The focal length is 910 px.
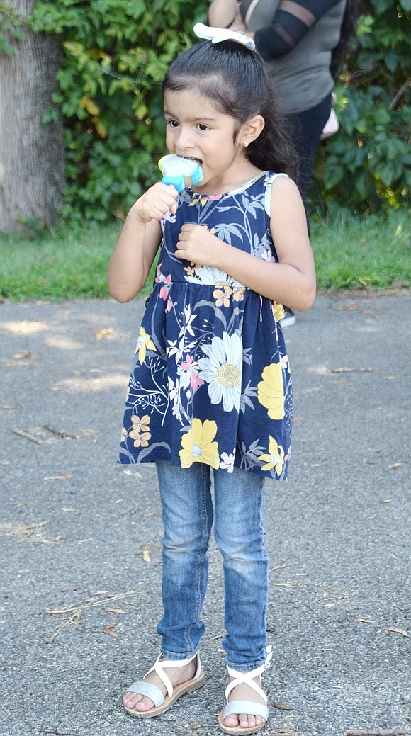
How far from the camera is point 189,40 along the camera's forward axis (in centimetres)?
731

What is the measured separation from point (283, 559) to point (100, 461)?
1.01 m

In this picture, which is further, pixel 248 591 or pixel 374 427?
pixel 374 427

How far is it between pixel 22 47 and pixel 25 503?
499cm

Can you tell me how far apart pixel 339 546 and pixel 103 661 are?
88cm

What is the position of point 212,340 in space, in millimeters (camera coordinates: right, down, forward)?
(14, -59, 1933)

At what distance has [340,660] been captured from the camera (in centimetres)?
222

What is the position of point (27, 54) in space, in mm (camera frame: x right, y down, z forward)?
(-1387, -2448, 7109)

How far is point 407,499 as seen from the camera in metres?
3.11

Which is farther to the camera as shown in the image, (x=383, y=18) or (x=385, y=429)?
(x=383, y=18)

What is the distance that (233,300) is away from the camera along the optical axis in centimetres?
194

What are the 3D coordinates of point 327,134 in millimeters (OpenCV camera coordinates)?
(664, -1277, 4969)

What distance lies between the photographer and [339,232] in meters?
6.92

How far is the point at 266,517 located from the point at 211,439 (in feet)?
3.71

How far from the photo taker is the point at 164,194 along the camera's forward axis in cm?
184

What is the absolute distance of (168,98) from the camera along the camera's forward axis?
1.92 meters

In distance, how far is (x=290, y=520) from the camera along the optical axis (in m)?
2.99

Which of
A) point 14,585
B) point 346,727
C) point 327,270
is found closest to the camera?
point 346,727

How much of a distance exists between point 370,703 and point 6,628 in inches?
37.7

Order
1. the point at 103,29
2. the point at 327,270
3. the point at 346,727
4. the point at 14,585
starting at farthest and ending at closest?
the point at 103,29 → the point at 327,270 → the point at 14,585 → the point at 346,727

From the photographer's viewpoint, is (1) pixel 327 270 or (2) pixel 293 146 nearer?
(2) pixel 293 146

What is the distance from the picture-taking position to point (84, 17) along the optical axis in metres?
7.07

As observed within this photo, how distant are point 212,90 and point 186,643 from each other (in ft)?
4.12
